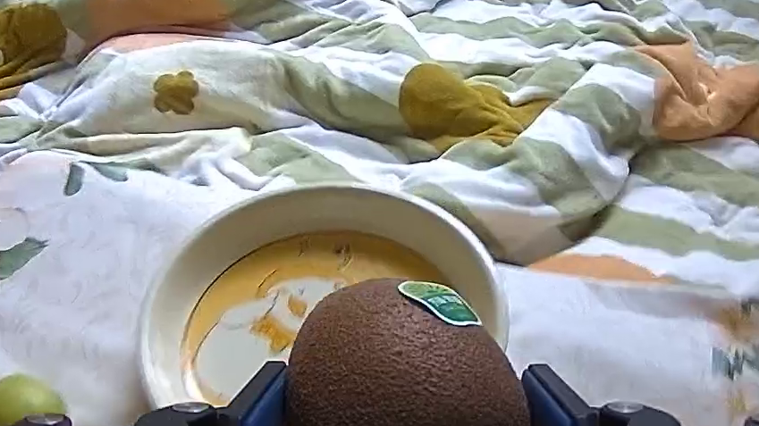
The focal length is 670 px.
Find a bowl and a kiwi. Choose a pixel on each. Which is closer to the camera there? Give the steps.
Bowl: at (411, 223), depth ≈ 39.4 cm
Kiwi: at (406, 409), depth ≈ 11.1 cm
Compare the depths: 11.1 < 39.4
Answer: kiwi
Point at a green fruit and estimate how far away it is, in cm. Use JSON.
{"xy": [19, 396], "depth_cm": 28.4}
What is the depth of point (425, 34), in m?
0.95
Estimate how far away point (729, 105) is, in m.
0.78
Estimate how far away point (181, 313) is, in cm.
35.9
